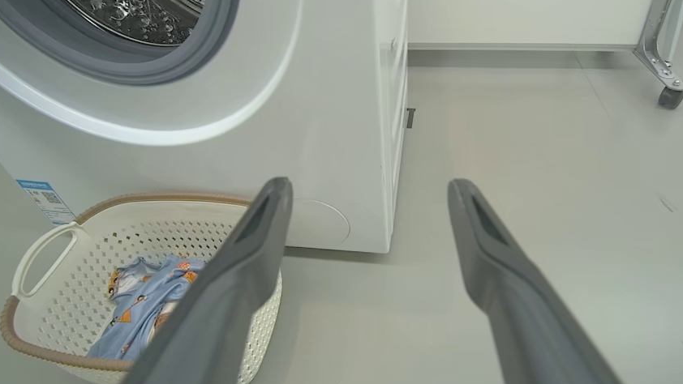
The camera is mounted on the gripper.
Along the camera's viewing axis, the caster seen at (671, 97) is 790 mm out.
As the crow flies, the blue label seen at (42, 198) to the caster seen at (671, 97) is 1186 mm.
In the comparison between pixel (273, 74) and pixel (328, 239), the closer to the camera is pixel (273, 74).
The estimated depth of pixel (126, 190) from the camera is 562 mm.
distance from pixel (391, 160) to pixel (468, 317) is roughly 226 mm
